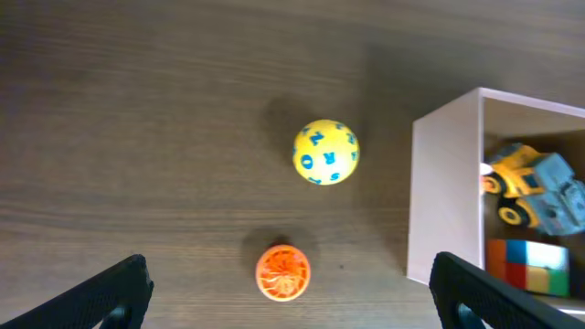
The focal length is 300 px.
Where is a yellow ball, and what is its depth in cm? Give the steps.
Pixel: (325, 151)
Edge pixels: (293, 152), (358, 152)
Apparent size = 358 - 293 = 65 px
Actual size ≈ 6.3 cm
Depth = focal length · actual size / apparent size = 300 · 6.3 / 65 = 29.1 cm
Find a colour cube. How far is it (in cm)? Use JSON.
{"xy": [528, 264], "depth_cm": 30.4}
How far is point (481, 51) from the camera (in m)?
0.411
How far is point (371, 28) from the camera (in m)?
0.384
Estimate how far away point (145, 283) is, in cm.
9.4
